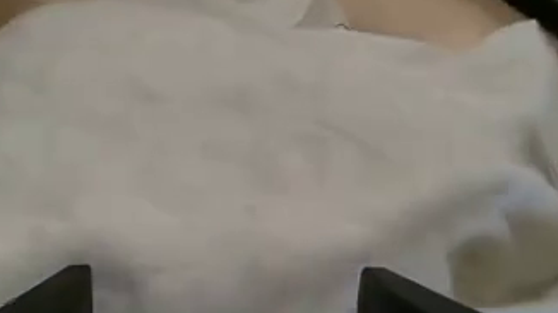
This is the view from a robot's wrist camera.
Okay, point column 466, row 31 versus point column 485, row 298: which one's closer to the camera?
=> point column 485, row 298
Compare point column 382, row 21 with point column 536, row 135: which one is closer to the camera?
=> point column 536, row 135
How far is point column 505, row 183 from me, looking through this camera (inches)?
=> roughly 7.3 in
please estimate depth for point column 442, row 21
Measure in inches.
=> roughly 17.2 in
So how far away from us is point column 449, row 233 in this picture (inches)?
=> roughly 6.8 in
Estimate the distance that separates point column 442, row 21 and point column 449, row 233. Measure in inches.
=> roughly 11.7 in
